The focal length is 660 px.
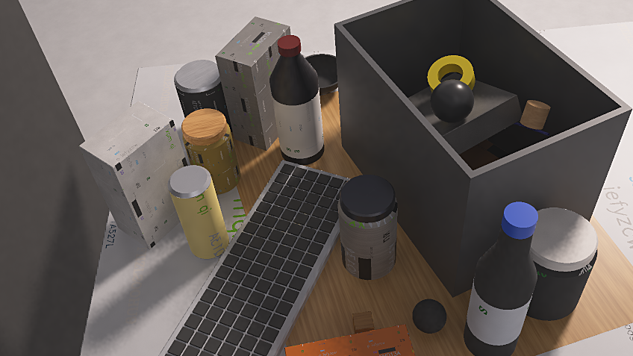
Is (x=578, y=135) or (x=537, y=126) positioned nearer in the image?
(x=578, y=135)

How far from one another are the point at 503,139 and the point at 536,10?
75.25 inches

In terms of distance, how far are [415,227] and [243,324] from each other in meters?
0.25

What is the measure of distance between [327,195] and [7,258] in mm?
476

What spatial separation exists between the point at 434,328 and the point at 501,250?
0.559ft

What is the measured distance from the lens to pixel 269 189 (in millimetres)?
926

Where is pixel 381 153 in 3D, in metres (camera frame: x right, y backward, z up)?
(0.084, -0.849, 0.032)

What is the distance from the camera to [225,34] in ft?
8.82

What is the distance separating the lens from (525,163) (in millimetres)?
672

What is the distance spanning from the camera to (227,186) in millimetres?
936

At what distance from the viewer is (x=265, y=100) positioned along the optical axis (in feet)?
3.10

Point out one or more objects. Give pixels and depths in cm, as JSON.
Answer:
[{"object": "box", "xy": [251, 80], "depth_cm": 90.1}, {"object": "cylinder", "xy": [534, 114], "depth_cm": 76.5}, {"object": "jar", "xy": [560, 262], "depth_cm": 69.5}, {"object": "bottle", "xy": [296, 104], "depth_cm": 88.7}]

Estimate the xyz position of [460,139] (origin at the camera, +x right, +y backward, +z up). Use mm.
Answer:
(170, -784, 46)

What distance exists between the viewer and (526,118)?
77.2 cm

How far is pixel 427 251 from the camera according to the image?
831mm

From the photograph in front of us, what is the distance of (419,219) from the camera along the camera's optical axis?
81.4 centimetres

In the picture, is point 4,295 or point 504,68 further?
point 4,295

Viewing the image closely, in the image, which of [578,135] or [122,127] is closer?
[578,135]
